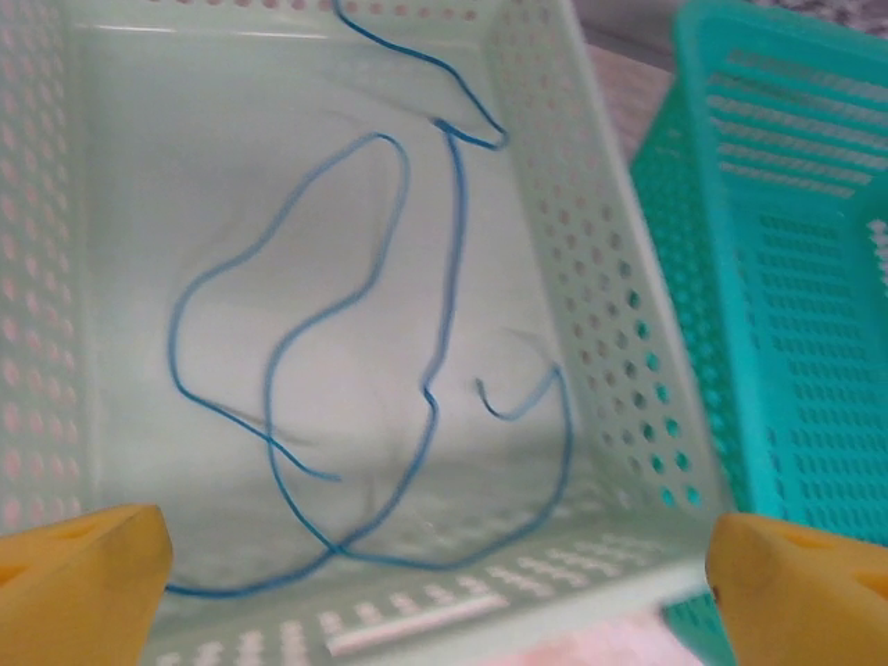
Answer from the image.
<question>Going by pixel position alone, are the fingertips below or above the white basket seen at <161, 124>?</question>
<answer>below</answer>
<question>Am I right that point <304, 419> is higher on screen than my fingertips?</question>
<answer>yes</answer>
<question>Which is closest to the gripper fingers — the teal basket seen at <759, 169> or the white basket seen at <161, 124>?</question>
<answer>the white basket</answer>
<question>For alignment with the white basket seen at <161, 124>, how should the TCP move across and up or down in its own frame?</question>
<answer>14.5 cm to the left, 4.8 cm up</answer>
